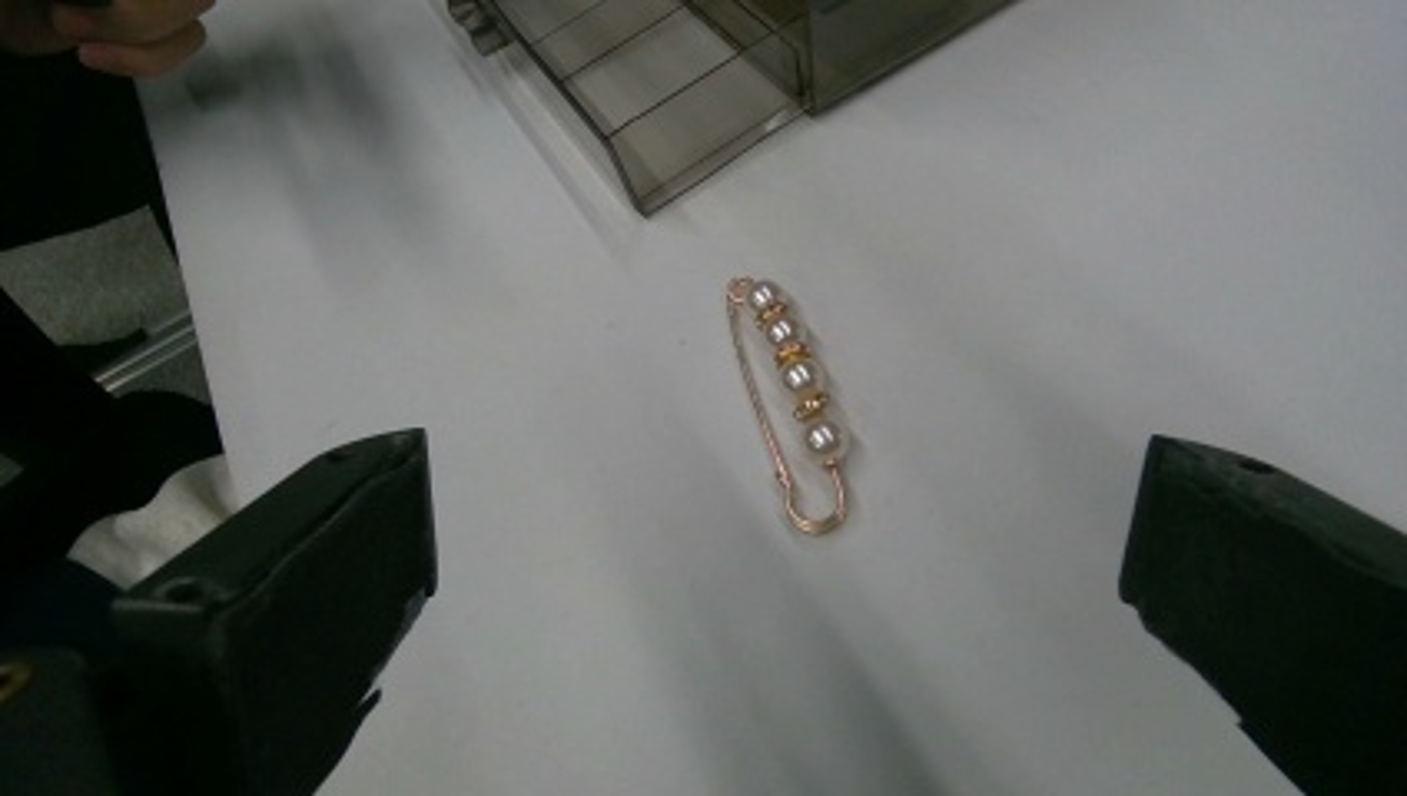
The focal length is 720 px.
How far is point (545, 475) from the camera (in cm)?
18.9
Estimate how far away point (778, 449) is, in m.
0.18
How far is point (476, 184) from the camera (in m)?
0.25
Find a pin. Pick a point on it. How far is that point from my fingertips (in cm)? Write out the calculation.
Where the fingertips would meet: at (758, 453), depth: about 11.2 cm
Pin: at (754, 296), depth: about 19.4 cm
Forward = object depth - fingertip depth = 19.4 - 11.2 = 8.2 cm
Right of the fingertips: about 0.6 cm
Down from the fingertips: about -3.6 cm
Straight-line distance = sqrt(forward^2 + right^2 + down^2) = sqrt(8.2^2 + 0.6^2 + (-3.6)^2) = 9.0 cm
